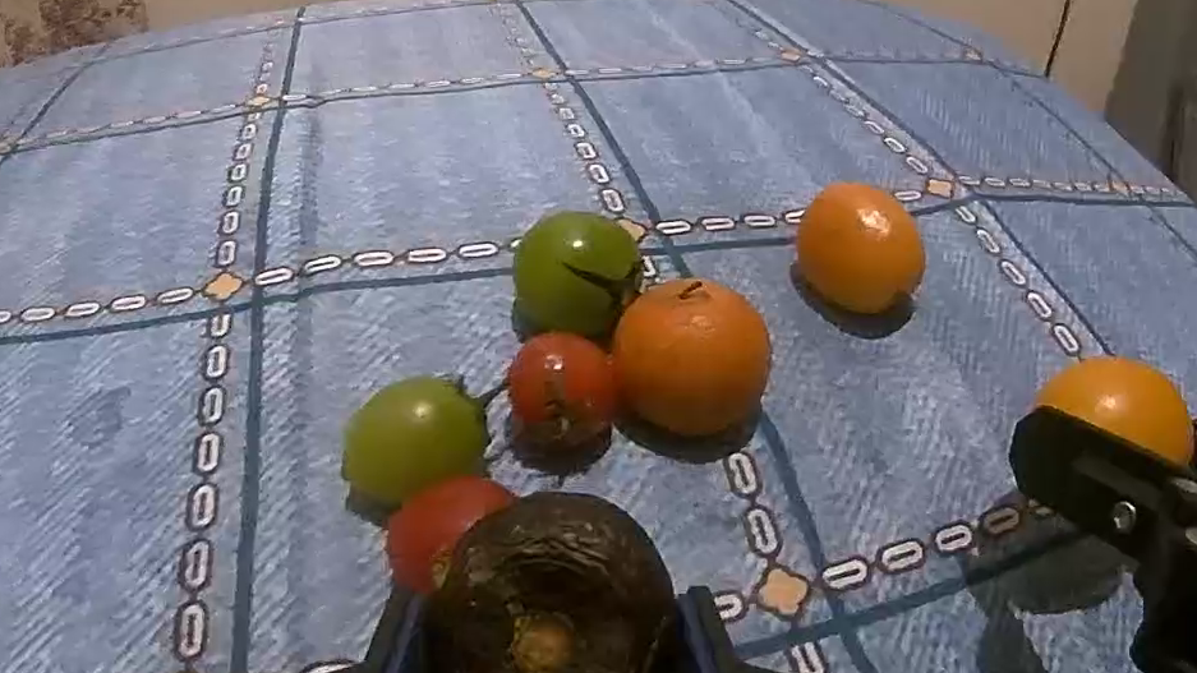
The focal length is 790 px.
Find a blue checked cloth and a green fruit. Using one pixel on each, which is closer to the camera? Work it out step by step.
Blue checked cloth: pixel (53, 330), depth ≈ 20.3 cm
Green fruit: pixel (414, 433), depth ≈ 15.8 cm
Compare the depths: 15.8 < 20.3
Answer: green fruit
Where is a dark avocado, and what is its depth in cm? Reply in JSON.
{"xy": [549, 617], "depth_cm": 11.0}
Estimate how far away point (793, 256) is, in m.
0.238
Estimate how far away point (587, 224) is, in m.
0.198
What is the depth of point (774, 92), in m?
0.315
